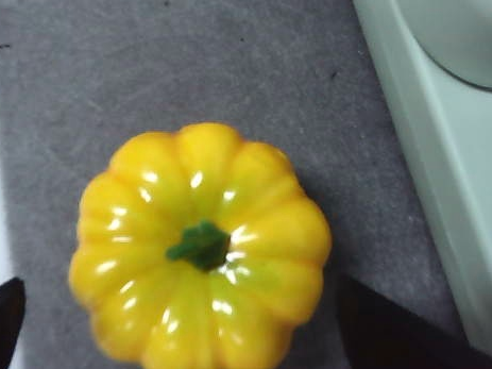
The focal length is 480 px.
> Give me the width of the pumpkin near (x=202, y=254), please. (in mm)
73 millimeters
> Give the depth of the pumpkin near (x=202, y=254) relative to the camera. (in mm)
129 millimeters
